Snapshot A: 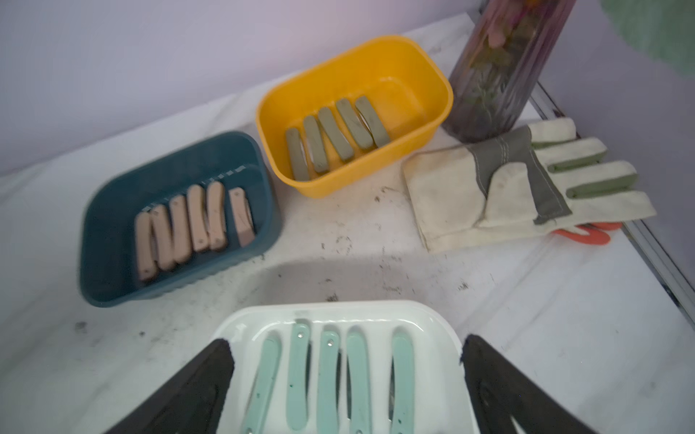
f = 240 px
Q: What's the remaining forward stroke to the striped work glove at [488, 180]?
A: Along the tool axis, the striped work glove at [488, 180] sits beyond the tool tip by 0.233 m.
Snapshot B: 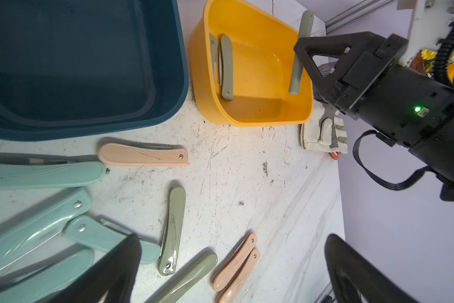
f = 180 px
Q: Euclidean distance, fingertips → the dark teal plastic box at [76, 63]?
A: Distance from the claw tips to the dark teal plastic box at [76, 63] is estimated at 0.219 m.
